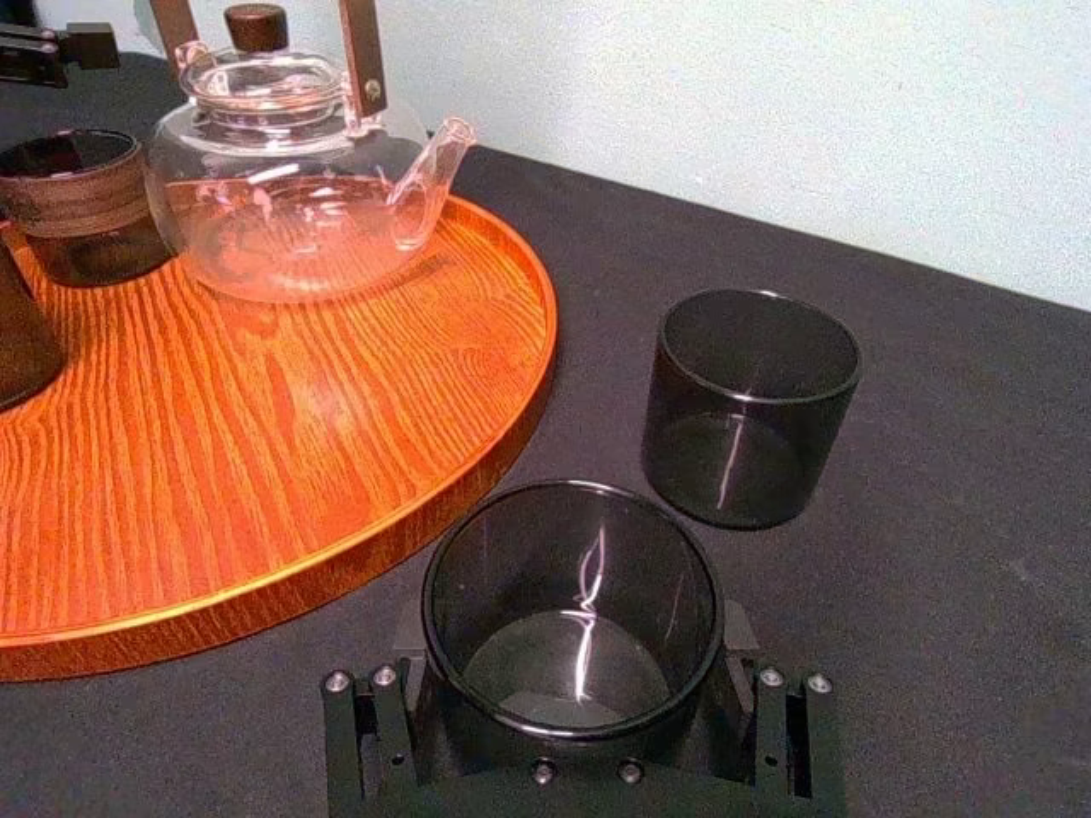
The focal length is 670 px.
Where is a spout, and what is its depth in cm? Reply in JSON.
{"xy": [418, 196], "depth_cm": 31.0}
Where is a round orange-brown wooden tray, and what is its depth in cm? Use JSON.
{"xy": [229, 460], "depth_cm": 25.1}
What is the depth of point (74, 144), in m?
0.36
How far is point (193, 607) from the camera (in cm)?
18.6
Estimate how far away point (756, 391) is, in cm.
26.4
